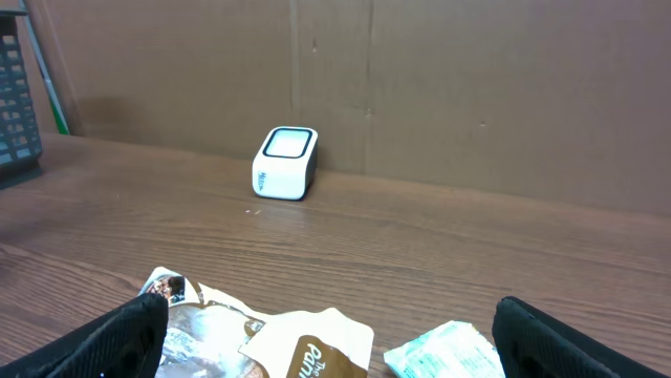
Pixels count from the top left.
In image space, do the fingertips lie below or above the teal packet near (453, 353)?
In the frame, the fingertips are above the teal packet near (453, 353).
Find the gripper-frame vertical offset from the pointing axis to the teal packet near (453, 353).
Shift 155 mm down.
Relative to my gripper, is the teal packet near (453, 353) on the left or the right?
For the teal packet near (453, 353), it's right.
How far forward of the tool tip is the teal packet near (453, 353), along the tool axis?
About 114 mm, forward only.
